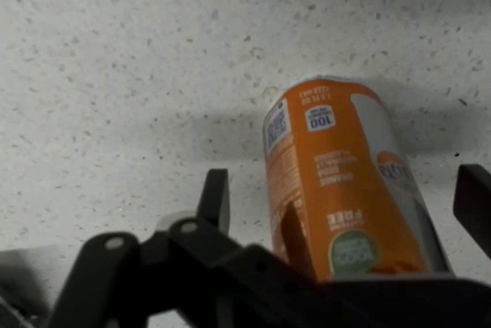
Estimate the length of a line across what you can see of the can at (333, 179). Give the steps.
Actual size ≈ 5.4 cm
Edges: (266, 185), (411, 173)
Size in pixels = √((411 − 266)² + (185 − 173)²) = 145 px
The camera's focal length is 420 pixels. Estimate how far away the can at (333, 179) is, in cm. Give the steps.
Depth = focal length × actual size / size in pixels = 420 × 5.4 / 145 = 15.6 cm
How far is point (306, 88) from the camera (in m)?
0.173
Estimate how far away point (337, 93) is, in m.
0.168
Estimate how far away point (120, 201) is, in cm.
22.4
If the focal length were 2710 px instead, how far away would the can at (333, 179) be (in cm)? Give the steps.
Depth = focal length × actual size / size in pixels = 2710 × 5.4 / 145 = 100.9 cm
